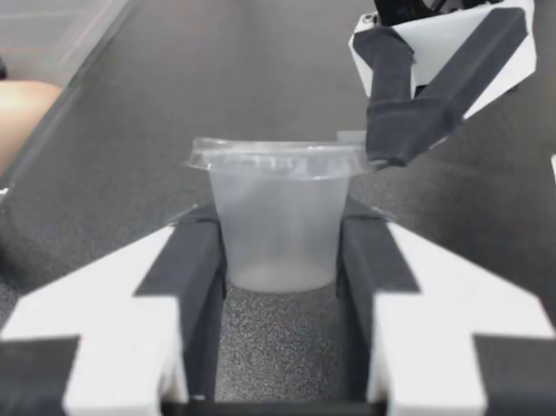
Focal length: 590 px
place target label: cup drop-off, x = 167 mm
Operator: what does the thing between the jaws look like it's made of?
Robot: clear or translucent plastic
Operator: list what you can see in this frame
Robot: gripper jaws, plastic cup, dark surface, another black and white gripper-like part
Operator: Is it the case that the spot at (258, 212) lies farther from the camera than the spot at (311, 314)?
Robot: No.
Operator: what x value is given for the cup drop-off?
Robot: 167 mm
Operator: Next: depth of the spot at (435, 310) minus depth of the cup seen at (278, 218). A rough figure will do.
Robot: -38 millimeters.
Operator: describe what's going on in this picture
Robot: A black and white gripper has its two jaws on either side of a translucent cup over a dark grey surface, with another black and white gripper-like part at the upper right.
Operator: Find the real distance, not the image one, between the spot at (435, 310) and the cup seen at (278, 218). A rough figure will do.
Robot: 44 millimeters.
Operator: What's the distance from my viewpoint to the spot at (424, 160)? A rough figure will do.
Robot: 317 millimeters.
